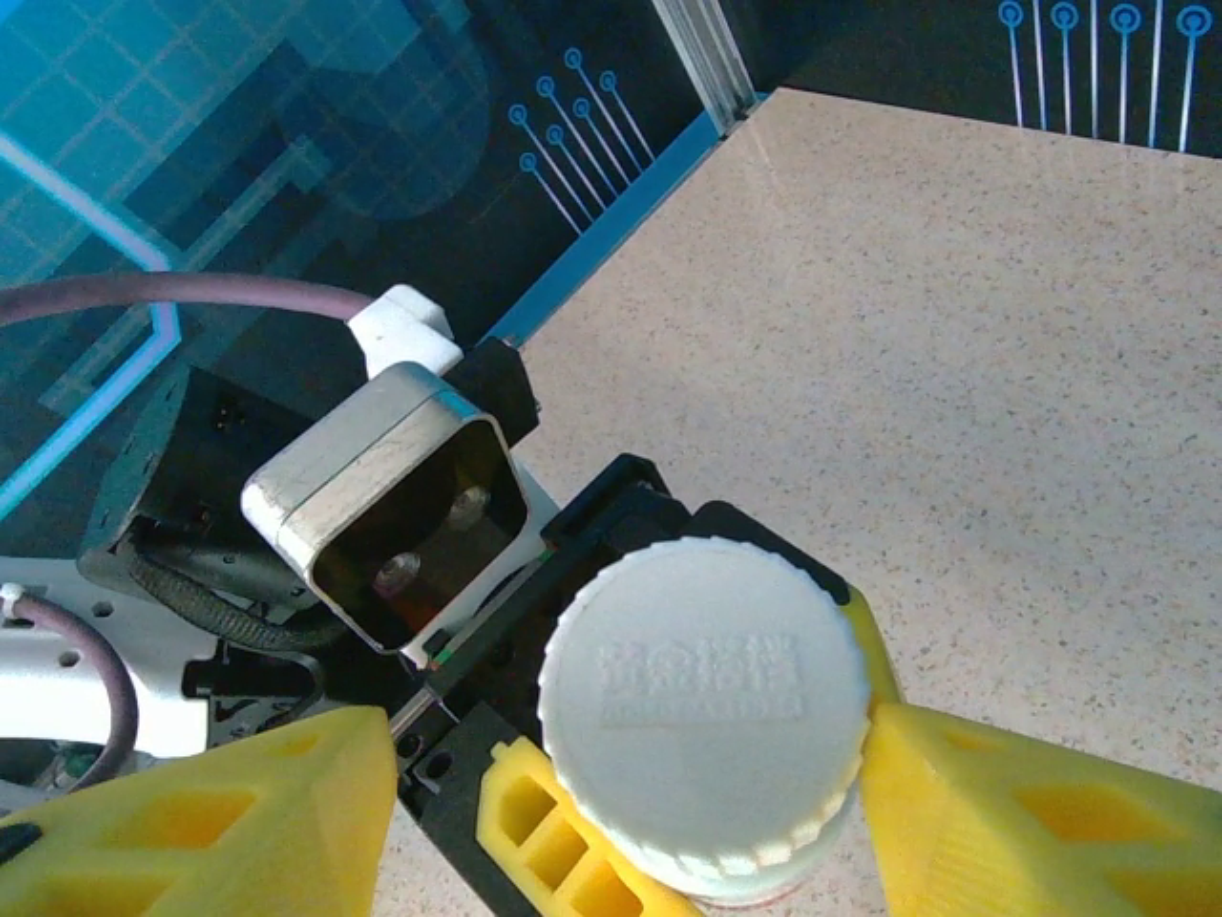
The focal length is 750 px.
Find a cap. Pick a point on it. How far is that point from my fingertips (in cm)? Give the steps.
Where the fingertips would meet: at (624, 744), depth ≈ 9.3 cm
Cap: at (707, 688), depth ≈ 9.1 cm
Ahead = object depth - fingertip depth = 9.1 - 9.3 = -0.2 cm
Right of the fingertips ≈ 1.0 cm
Down from the fingertips ≈ -0.8 cm
Straight-line distance = √(ahead² + right² + down²) = √((-0.2)² + 1.0² + (-0.8)²) = 1.3 cm
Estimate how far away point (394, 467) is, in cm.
13.1
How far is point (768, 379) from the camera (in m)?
0.538
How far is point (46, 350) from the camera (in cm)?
57.1
